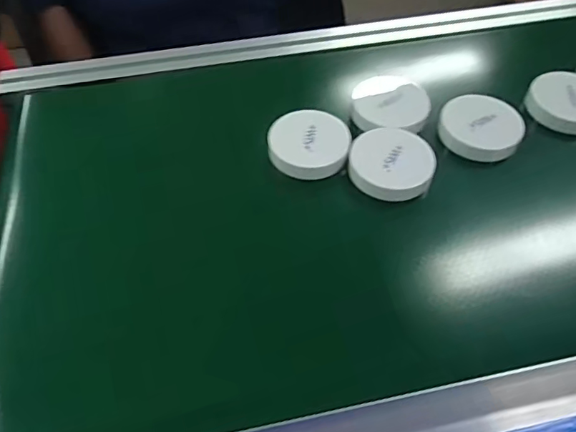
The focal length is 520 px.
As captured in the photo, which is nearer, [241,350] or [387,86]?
[241,350]

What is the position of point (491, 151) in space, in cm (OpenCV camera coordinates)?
(19.8, -6.3, 50.5)

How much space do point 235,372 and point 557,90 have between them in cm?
42.9

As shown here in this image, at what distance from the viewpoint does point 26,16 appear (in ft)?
2.74

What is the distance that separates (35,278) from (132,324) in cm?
9.4

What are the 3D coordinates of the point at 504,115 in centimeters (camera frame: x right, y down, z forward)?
(21.5, -10.0, 51.3)

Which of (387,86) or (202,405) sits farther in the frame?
(387,86)

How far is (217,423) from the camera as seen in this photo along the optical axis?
1.494ft

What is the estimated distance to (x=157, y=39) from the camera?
0.91 m

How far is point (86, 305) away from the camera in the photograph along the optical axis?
0.47 meters

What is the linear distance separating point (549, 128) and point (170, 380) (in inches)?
17.77

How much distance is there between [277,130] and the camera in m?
0.50

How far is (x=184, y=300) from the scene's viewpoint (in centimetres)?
48.3

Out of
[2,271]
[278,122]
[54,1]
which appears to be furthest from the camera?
[54,1]

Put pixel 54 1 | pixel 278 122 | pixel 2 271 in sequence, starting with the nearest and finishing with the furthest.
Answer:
pixel 2 271, pixel 278 122, pixel 54 1

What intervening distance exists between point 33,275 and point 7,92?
238 millimetres

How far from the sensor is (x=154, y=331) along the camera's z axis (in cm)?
47.6

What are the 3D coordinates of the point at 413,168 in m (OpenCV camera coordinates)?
(0.116, -0.044, 0.476)

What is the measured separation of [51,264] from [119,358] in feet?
0.34

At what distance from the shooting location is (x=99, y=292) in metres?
0.47

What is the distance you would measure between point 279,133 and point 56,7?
1.901 ft

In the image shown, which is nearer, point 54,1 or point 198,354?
point 198,354

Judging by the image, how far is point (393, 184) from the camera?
466mm
